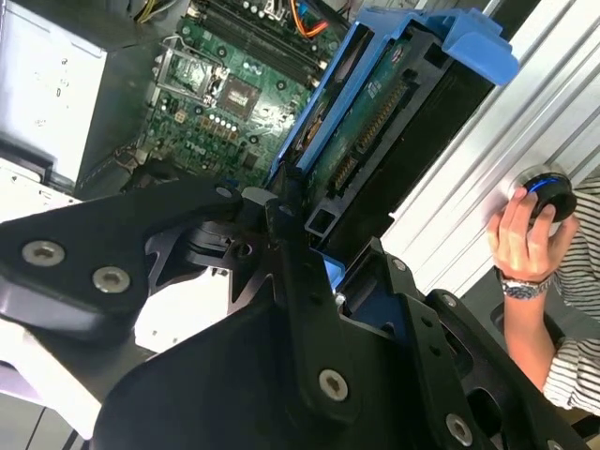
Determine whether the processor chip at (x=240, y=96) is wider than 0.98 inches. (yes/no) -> Yes.
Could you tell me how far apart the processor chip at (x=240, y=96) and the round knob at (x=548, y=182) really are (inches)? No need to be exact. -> Around 16 inches.
